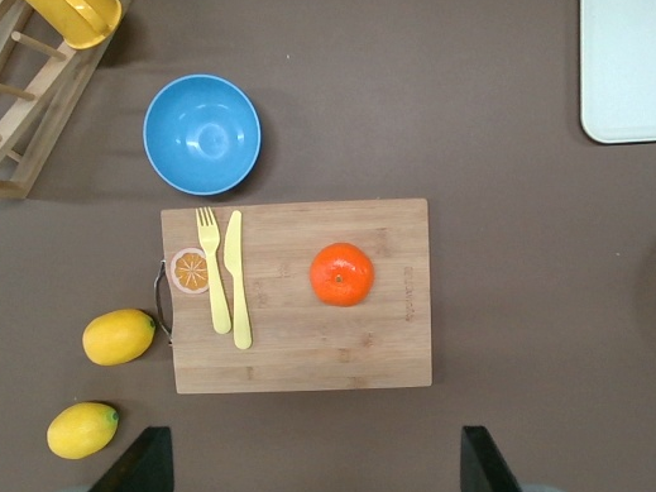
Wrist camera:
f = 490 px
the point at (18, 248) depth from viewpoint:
64.5 centimetres
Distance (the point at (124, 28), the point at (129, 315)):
35.1 centimetres
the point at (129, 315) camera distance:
61.0 centimetres
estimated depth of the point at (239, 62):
60.3 centimetres
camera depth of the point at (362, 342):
61.1 centimetres
